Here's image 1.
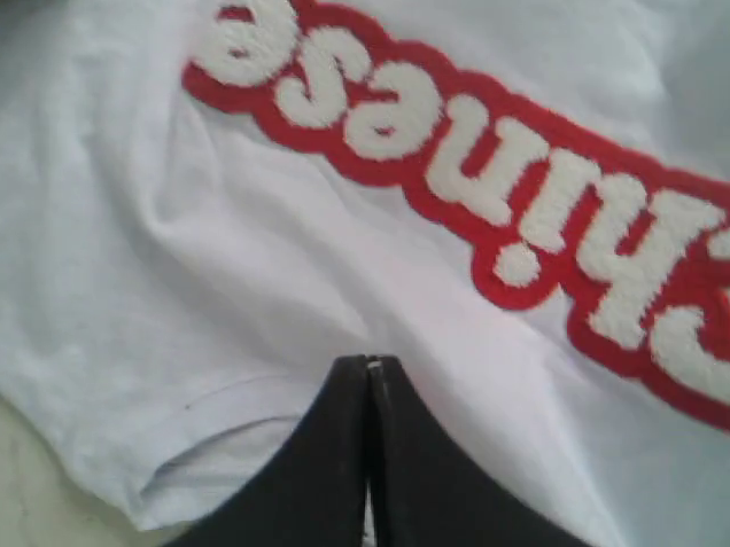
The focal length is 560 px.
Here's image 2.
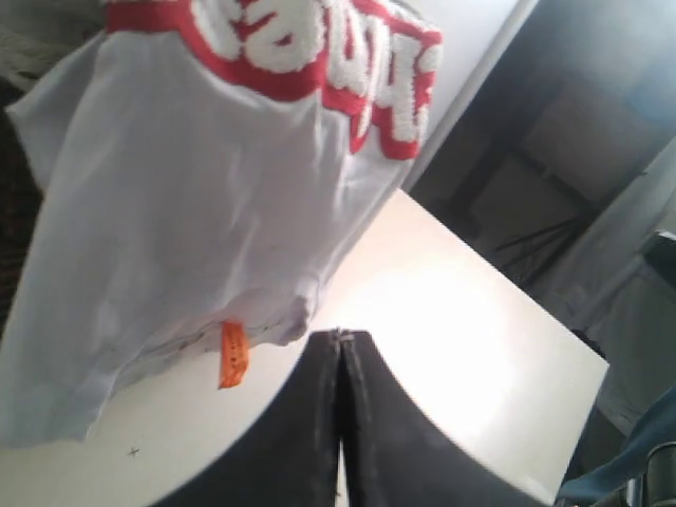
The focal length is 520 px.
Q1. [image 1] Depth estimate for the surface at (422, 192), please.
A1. About 24.9 cm

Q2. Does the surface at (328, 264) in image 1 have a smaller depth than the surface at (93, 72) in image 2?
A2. No

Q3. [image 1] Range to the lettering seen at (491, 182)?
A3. About 24.4 cm

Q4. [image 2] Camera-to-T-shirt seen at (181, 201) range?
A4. About 24.8 cm

